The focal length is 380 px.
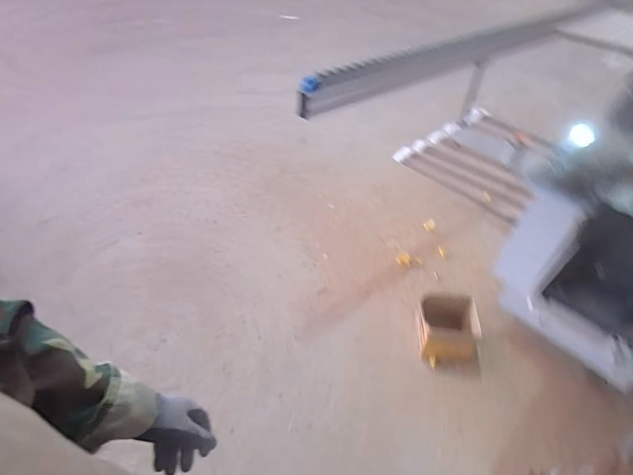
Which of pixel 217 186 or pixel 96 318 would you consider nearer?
pixel 96 318

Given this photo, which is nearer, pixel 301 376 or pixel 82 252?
pixel 301 376

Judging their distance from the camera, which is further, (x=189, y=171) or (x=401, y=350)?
(x=189, y=171)

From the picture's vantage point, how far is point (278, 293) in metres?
1.696

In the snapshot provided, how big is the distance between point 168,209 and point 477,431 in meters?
1.778

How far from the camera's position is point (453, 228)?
1959mm

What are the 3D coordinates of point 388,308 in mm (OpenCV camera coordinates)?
(306, 302, 1640)

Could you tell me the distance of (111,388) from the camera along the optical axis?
44.0cm

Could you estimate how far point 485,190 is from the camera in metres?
2.243

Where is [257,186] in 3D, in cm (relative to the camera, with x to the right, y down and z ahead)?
(-36.8, -32.0, 240.4)

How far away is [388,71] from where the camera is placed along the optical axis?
132.8 cm

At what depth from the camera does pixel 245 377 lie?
1394mm

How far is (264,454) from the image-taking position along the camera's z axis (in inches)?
48.73

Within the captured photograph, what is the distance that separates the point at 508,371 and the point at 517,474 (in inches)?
13.07

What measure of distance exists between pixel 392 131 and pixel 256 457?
205.9 centimetres

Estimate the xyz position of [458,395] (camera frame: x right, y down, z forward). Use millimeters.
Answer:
(495, 552, 1344)

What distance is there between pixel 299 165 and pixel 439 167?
902 mm

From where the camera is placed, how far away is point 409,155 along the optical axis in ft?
8.401

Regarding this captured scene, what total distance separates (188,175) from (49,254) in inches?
35.45

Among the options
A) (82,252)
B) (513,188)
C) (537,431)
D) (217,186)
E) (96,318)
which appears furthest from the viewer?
(217,186)

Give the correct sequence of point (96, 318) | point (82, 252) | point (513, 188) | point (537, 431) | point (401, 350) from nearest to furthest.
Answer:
point (537, 431)
point (401, 350)
point (96, 318)
point (82, 252)
point (513, 188)

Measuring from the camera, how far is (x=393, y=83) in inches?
53.03

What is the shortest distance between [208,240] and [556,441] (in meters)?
1.624
